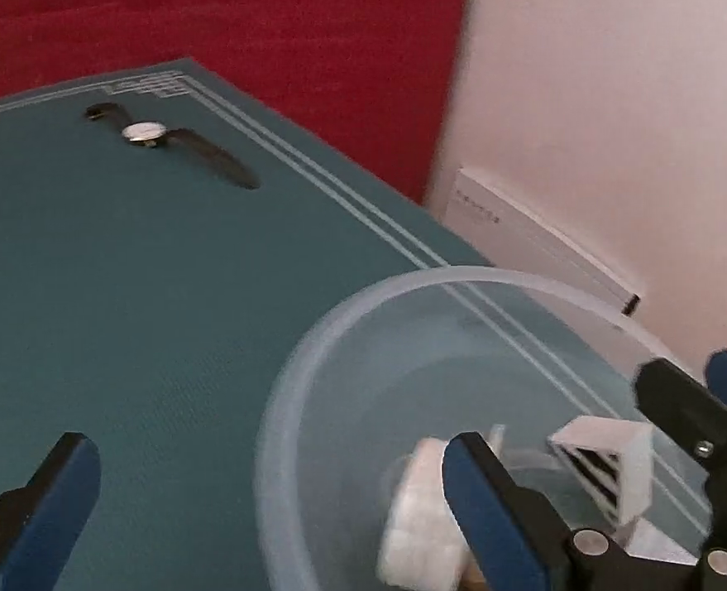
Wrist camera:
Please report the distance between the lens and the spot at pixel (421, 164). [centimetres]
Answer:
Around 92.1 centimetres.
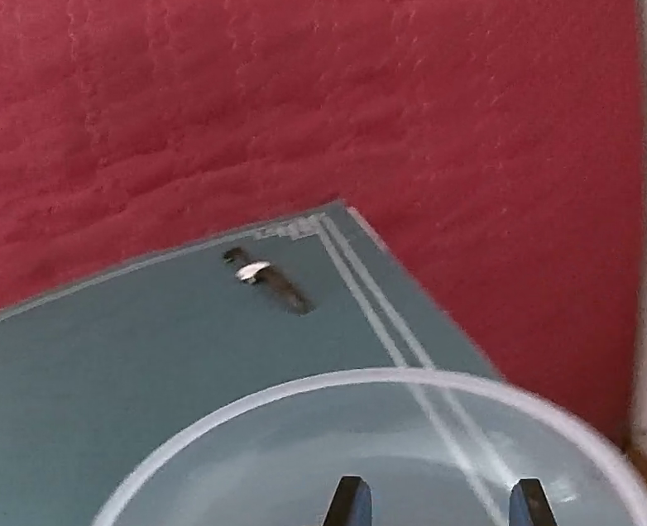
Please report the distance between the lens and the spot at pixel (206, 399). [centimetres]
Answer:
Around 31.0 centimetres.
